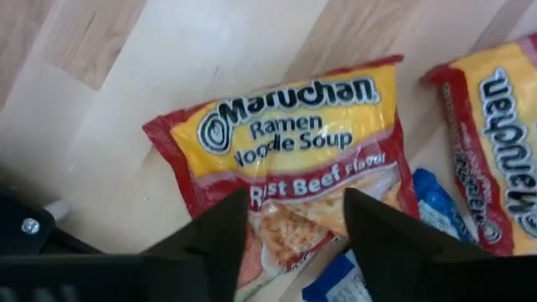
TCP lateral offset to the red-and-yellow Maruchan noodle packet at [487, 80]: right: 10.4 cm
